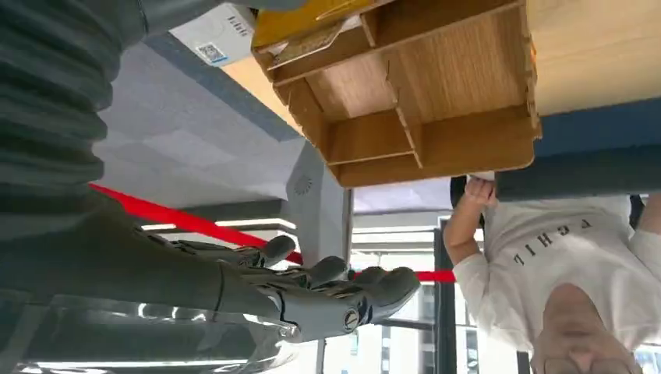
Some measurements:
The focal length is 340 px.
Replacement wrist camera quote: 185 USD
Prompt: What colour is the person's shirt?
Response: White

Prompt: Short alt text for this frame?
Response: Upside-down office view with robot hand

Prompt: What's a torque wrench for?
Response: It tightens a bolt or nut to a set torque.

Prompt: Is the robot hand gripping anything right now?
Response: No, its fingers look empty.

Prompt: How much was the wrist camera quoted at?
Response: The wrist camera was quoted at 185 USD.

Prompt: depth of the point at (218, 33)
Response: 319 mm

